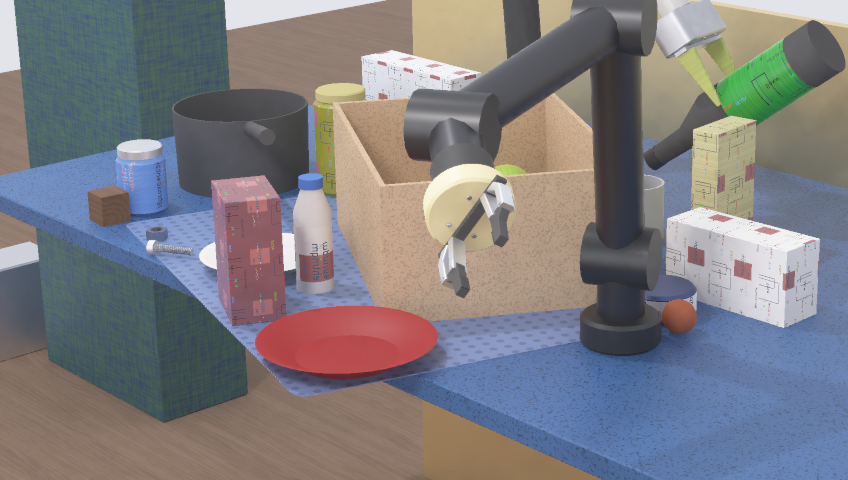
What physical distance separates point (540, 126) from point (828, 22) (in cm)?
44.4

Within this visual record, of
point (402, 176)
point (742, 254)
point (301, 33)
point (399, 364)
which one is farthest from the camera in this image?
point (301, 33)

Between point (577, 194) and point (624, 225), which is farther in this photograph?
point (577, 194)

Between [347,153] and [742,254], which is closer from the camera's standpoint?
[742,254]

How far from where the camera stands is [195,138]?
260.8cm

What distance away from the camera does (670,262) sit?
2197 millimetres

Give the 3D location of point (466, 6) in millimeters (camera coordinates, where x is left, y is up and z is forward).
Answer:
(-73, 403, 3131)

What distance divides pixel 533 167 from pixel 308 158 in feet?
1.219

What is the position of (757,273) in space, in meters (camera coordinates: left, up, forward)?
(-0.386, -0.039, 2.100)

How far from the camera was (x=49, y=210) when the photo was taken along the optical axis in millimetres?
2588

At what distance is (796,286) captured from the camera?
82.24 inches

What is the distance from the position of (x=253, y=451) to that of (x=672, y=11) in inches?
64.55

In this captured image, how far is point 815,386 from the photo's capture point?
1.931 meters

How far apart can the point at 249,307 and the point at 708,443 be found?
602 mm

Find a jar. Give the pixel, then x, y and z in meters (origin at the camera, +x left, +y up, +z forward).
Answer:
(143, 176), at (0.391, 0.088, 2.525)

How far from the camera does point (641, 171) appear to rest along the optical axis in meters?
1.966

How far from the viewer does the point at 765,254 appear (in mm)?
2085

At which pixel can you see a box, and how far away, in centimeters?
(745,265), 211.1 centimeters

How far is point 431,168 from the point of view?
168.4 cm
